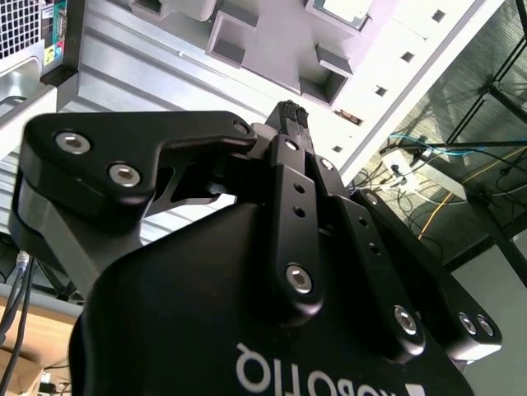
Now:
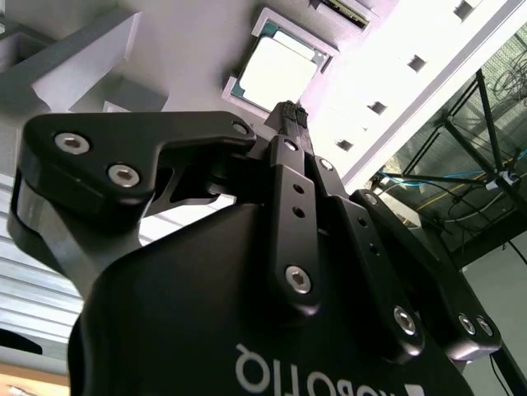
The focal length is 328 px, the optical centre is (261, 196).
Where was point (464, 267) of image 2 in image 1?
[514, 236]
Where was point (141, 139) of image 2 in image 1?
on the gripper
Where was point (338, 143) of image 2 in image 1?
[399, 55]
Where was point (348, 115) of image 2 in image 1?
[409, 26]
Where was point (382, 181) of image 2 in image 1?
[424, 154]
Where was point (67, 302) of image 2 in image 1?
[152, 234]
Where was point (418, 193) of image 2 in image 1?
[462, 166]
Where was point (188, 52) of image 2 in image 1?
out of view
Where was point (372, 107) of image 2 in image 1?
[431, 16]
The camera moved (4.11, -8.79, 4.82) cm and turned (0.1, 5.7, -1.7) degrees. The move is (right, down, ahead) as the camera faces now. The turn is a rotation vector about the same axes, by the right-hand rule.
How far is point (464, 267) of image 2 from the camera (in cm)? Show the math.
Same point in image 1: (514, 236)
Lens distortion: small
Corrected for the turn = (514, 236) rotated by (-0.1, -5.7, 1.7) degrees = (464, 240)
Parallax in y = 240 - 267 = -27 px
Pixels from centre = 240 - 196 = 44 px
Depth = (focal length × move down - pixels from centre × move ahead) / parallax = (328 × (-8.79) - 44 × 4.82) / (-27) = (-2883.12 - 212.08) / (-27) = -3095.2 / (-27) = 114.6 cm
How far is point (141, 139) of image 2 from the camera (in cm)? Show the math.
Same point in image 1: it moves with the camera, so can't triangulate
Depth by eye ≈ 8.8 cm
